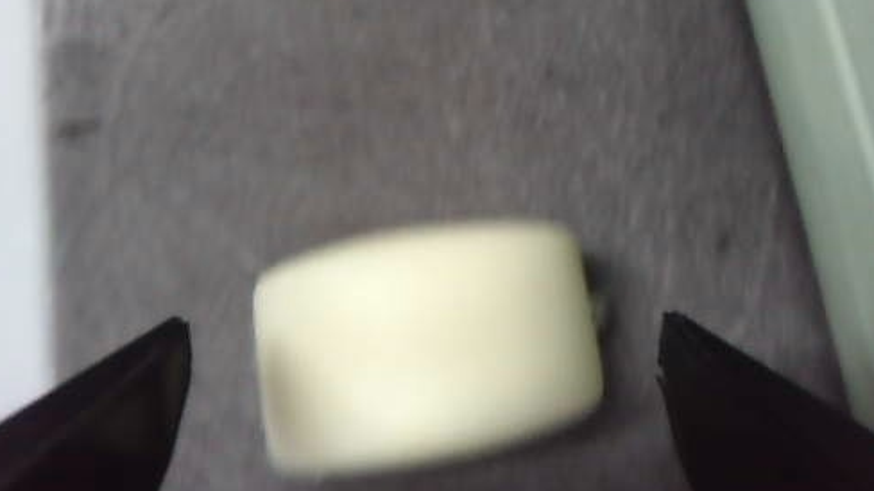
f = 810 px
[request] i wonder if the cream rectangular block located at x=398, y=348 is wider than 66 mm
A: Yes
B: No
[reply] B
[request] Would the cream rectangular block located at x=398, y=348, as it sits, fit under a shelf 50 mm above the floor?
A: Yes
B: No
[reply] A
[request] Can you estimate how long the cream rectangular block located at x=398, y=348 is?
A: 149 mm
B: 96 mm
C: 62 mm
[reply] C
